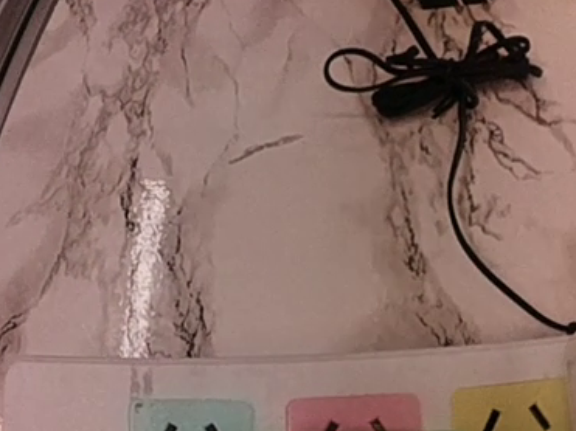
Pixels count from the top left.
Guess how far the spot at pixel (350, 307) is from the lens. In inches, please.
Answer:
roughly 6.4 inches
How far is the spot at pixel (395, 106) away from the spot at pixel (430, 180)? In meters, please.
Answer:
roughly 0.030 meters
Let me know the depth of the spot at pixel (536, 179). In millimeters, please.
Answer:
roughly 172 millimeters
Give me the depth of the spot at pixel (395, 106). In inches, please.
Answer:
roughly 7.3 inches
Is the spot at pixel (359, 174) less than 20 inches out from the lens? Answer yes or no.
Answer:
yes
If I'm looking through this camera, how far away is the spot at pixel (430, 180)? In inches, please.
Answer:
roughly 6.9 inches
